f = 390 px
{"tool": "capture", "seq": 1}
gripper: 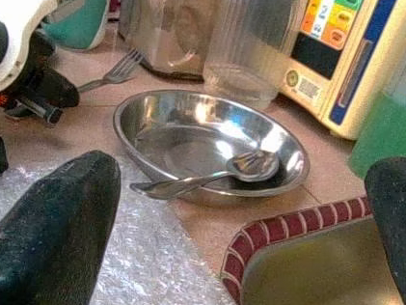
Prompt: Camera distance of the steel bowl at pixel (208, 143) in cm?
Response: 36.3 cm.

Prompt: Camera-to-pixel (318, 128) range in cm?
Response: 46.3 cm.

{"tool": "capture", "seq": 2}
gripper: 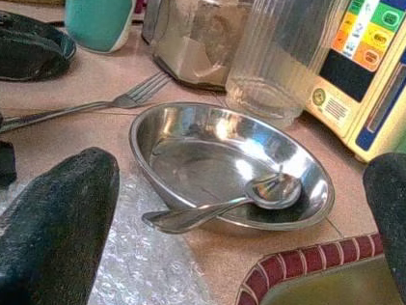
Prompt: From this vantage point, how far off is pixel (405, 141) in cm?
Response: 34.5 cm.

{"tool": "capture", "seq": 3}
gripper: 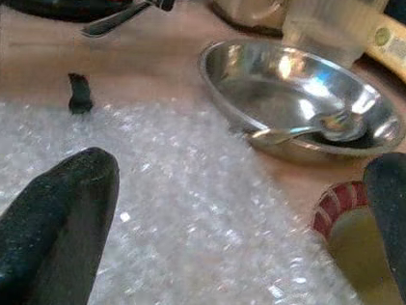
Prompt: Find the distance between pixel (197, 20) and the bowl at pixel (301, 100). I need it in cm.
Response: 18.2 cm.

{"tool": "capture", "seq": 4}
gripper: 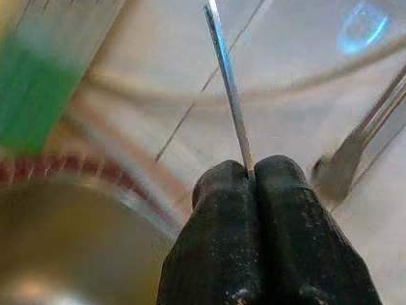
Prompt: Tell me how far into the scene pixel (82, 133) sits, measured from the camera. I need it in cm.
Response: 40.3 cm.

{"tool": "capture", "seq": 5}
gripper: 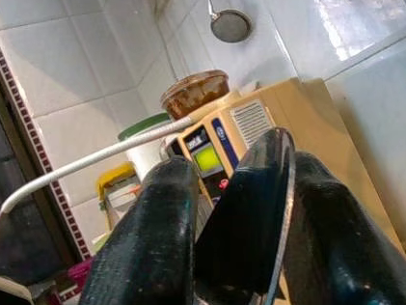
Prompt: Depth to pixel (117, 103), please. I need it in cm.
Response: 101.1 cm.

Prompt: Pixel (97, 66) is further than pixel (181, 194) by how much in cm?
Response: 93.6 cm.

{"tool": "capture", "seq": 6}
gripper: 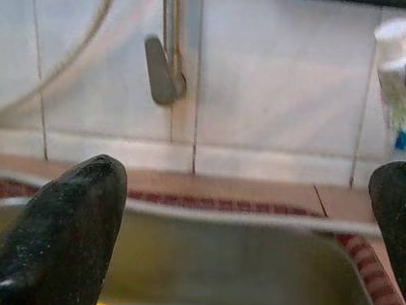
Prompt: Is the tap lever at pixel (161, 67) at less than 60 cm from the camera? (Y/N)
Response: Y.

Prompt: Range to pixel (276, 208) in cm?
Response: 40.7 cm.

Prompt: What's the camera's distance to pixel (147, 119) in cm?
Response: 47.4 cm.

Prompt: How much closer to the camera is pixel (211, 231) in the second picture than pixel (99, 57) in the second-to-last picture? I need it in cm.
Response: 75.5 cm.

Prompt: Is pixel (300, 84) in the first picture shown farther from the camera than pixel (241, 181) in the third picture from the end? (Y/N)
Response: Y.

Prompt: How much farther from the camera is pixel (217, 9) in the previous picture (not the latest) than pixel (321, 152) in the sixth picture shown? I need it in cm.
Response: 19.4 cm.

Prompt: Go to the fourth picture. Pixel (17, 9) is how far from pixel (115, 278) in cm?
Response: 24.8 cm.

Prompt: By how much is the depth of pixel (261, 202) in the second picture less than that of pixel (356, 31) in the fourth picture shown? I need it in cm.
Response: 9.6 cm.

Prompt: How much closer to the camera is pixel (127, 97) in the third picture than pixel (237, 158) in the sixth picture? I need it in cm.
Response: 19.7 cm.

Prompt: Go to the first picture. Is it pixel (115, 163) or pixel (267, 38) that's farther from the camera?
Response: Pixel (267, 38).

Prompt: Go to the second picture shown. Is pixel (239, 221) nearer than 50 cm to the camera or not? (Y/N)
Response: Y.

